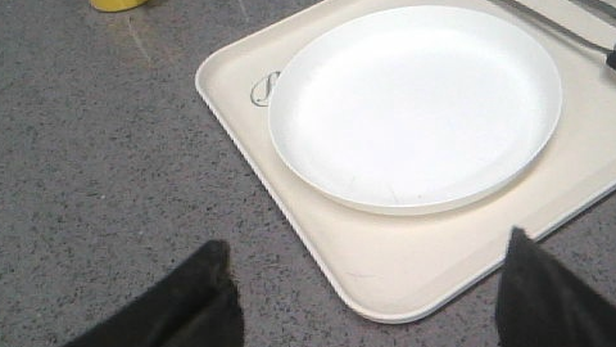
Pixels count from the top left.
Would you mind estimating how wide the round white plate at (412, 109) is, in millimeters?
180 mm
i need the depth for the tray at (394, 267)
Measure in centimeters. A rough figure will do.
33 cm
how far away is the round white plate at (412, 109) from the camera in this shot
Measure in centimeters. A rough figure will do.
41 cm
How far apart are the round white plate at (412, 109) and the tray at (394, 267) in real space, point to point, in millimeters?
118 mm
